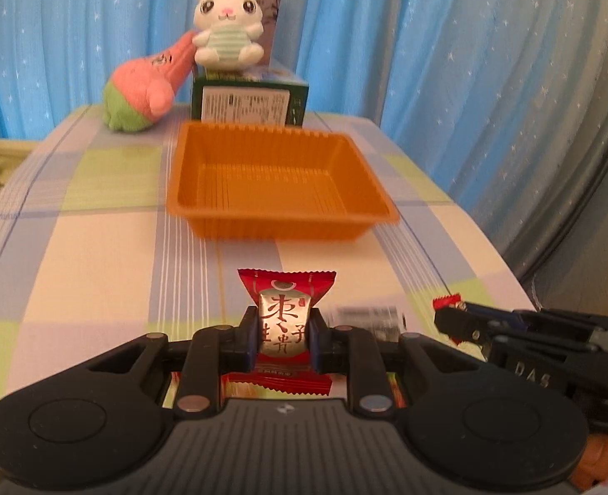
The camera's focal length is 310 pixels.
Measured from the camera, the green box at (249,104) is 490 millimetres away.
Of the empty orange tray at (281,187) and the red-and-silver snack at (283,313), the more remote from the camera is the empty orange tray.
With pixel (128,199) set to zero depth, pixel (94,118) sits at 150 millimetres.
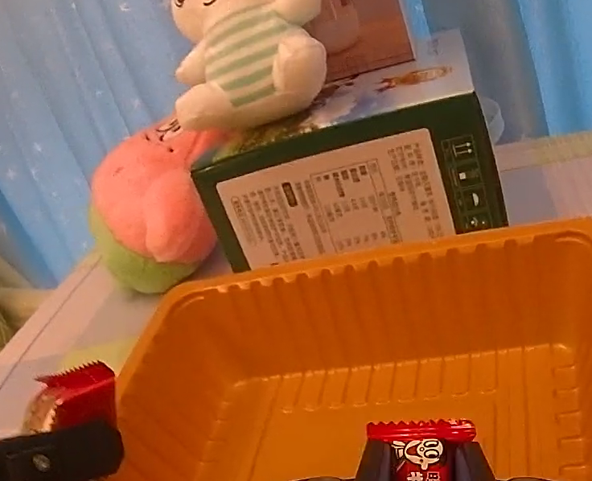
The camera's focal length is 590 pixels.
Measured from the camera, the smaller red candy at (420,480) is 119 millimetres away.
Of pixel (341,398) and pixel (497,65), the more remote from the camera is pixel (497,65).
